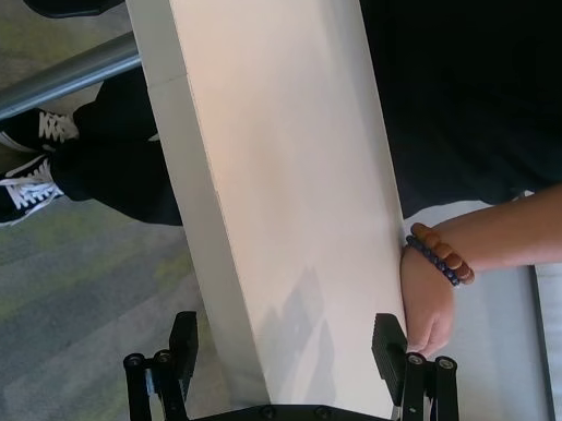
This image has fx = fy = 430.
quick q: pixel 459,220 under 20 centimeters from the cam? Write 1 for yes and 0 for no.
0
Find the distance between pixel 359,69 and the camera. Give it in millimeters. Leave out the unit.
398
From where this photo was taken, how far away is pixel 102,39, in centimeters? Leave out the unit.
118.4
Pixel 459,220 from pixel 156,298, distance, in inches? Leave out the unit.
40.2
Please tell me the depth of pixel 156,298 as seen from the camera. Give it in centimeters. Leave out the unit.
124.6
